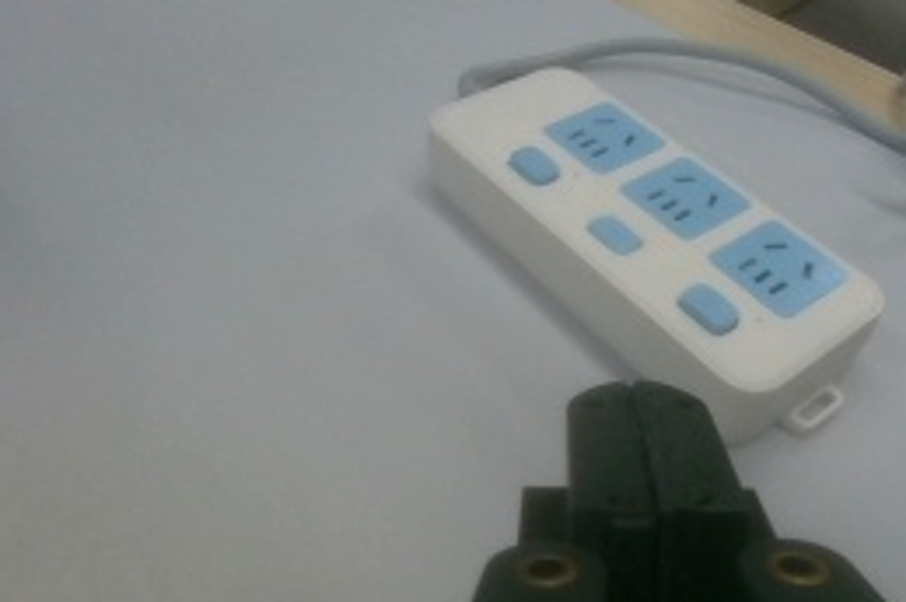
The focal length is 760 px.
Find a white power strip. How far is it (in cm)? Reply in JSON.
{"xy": [729, 309], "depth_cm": 22.7}
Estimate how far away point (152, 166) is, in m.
0.296
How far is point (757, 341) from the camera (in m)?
0.223
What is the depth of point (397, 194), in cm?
29.7
